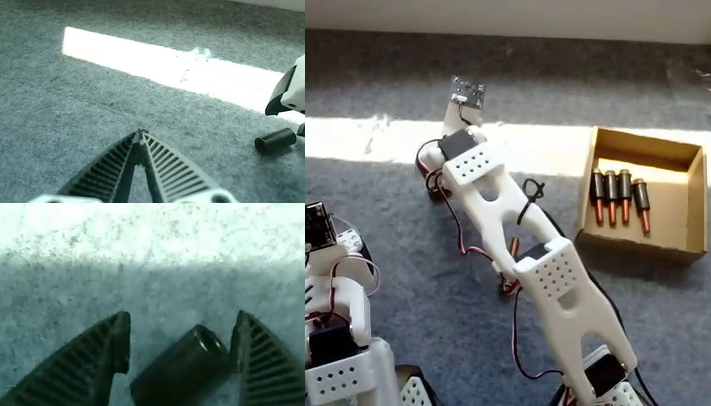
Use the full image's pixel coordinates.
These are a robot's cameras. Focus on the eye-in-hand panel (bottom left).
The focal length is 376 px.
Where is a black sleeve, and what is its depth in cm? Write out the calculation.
Location: (179, 372)
Edge pixels: (162, 352), (194, 395)
Size in the image = sqrt((194 - 162)^2 + (395 - 352)^2) = 54 px
Actual size: about 1.8 cm
Depth = focal length * actual size / size in the image = 376 * 1.8 / 54 = 12.5 cm
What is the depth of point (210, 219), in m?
0.135
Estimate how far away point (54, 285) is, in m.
0.157
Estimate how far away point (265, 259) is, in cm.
13.0
